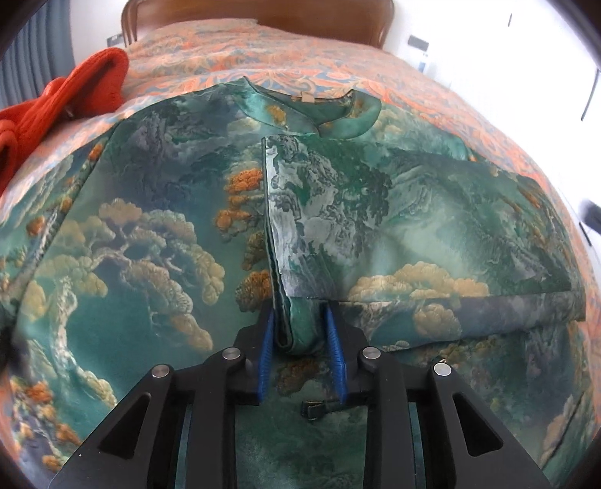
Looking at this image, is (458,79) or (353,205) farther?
(458,79)

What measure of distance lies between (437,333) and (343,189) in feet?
0.341

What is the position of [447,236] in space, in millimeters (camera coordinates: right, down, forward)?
(106, -6, 146)

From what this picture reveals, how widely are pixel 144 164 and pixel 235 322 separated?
13.4 centimetres

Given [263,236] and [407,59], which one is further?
[407,59]

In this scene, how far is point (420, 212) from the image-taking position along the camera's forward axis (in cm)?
15.1

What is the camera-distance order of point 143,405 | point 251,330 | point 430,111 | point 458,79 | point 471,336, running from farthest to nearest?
point 458,79 → point 430,111 → point 471,336 → point 251,330 → point 143,405

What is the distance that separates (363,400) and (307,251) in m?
0.075

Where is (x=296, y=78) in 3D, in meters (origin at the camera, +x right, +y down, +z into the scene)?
(-0.005, -0.271, 0.316)

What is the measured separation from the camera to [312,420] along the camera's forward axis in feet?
0.268

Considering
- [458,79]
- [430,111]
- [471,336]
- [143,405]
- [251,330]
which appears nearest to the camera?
[143,405]

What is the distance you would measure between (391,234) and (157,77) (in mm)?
579

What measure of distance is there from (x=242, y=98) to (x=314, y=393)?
0.240 metres

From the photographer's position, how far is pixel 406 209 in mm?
150

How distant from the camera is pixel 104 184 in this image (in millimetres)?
120

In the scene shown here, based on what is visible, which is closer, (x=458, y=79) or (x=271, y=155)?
(x=271, y=155)

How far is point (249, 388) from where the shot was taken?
0.199 feet

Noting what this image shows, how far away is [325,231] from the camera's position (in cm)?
12.6

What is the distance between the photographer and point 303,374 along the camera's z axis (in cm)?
9.6

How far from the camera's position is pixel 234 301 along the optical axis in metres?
0.110

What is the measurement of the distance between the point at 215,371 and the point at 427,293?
11.5 cm

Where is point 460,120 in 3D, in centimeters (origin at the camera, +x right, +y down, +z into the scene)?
(39.1, -30.3, 41.9)

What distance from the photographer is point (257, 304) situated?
4.38 inches
